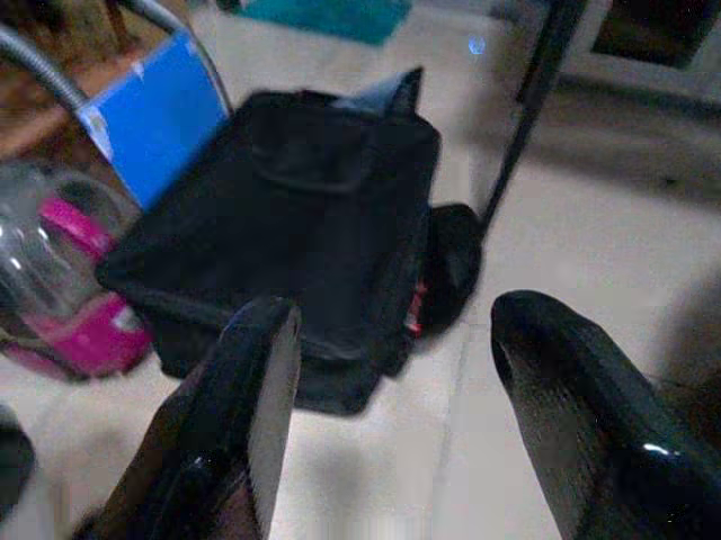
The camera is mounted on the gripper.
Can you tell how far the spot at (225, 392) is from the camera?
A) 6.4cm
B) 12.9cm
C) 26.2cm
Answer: A
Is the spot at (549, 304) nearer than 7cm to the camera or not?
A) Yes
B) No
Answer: B
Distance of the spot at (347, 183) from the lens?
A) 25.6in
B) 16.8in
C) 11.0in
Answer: A
